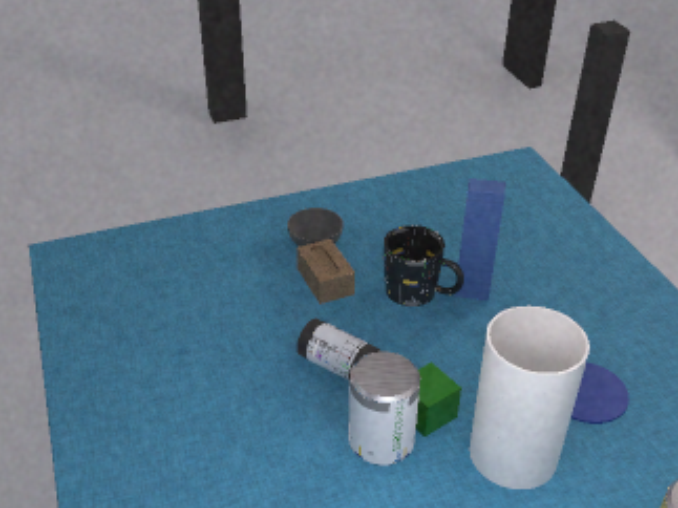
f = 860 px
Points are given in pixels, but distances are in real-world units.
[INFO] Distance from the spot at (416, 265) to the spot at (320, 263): 5.6 inches
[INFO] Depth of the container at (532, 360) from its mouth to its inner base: 6.9 inches
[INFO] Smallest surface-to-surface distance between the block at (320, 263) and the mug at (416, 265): 1.5 inches
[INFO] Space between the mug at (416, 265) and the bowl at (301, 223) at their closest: 3.6 inches
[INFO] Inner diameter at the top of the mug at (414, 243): 2.8 inches
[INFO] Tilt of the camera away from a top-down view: 52 degrees
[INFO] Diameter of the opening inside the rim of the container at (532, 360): 3.6 inches
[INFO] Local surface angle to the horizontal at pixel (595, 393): 0 degrees
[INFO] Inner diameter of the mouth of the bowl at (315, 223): 3.1 inches
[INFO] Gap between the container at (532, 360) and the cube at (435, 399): 1.1 inches
